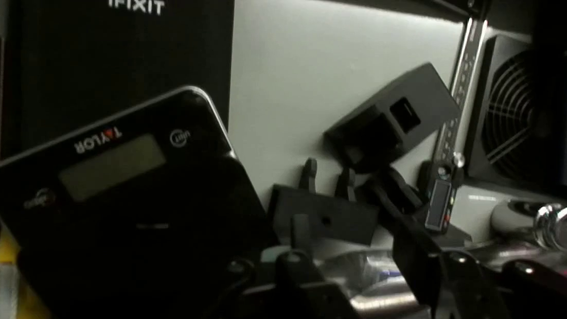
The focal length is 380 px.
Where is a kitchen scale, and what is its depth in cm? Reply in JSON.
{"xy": [125, 204], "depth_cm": 23.9}
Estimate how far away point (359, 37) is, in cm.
30.4
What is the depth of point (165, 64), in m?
0.25
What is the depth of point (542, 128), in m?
0.33
